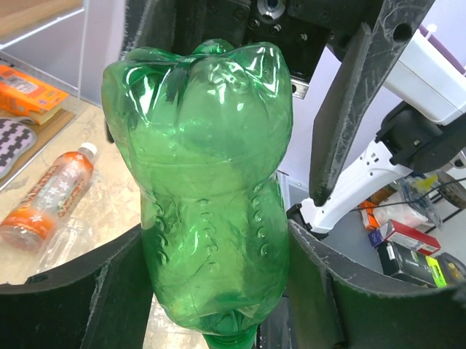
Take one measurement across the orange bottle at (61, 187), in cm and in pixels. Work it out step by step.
Physical size ~ 21.6 cm
Endpoints: (13, 244), (96, 148)
Apparent size = sqrt((96 - 13)**2 + (244 - 148)**2) = 127 px
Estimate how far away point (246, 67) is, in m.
0.082
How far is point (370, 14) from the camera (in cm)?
12.9
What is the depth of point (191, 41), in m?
0.162
